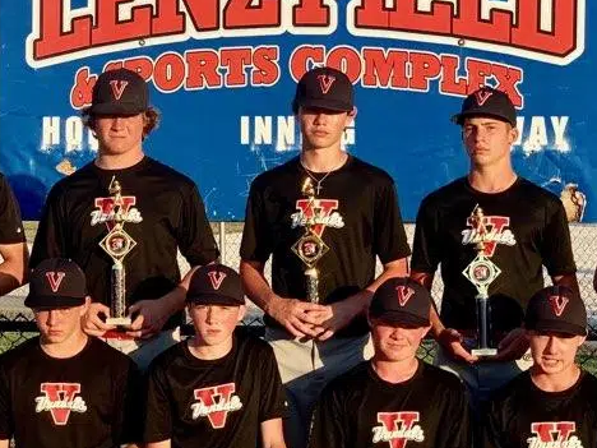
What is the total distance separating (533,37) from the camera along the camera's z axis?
8354 millimetres

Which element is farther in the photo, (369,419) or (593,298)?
(593,298)

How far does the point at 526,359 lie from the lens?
5762mm

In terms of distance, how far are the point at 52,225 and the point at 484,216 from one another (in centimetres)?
178

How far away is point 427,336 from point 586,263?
42.6ft

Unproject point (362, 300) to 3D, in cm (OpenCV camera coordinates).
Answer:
(27, 32, 568)

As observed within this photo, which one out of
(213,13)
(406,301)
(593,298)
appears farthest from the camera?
(593,298)

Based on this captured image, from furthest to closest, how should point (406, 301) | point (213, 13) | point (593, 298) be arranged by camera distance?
point (593, 298), point (213, 13), point (406, 301)

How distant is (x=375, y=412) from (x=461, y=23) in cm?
384

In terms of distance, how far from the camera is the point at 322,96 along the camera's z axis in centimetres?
559

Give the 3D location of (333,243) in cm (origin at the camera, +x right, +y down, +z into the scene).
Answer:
(14, 8, 569)

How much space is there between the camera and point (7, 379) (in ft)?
17.6

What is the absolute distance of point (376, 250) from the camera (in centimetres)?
579

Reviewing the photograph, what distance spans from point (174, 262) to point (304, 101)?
0.87 metres

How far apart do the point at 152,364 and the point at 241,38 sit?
3.60 meters

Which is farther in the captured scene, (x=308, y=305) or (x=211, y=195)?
(x=211, y=195)

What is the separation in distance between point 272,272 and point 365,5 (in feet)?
10.0

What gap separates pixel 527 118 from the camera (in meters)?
8.42

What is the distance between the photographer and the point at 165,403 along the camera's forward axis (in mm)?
5272

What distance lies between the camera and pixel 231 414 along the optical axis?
534 centimetres

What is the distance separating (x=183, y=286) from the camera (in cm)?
570

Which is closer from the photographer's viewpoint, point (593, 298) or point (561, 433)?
point (561, 433)

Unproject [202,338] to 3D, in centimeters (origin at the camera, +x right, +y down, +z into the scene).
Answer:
(-38, 45, 534)
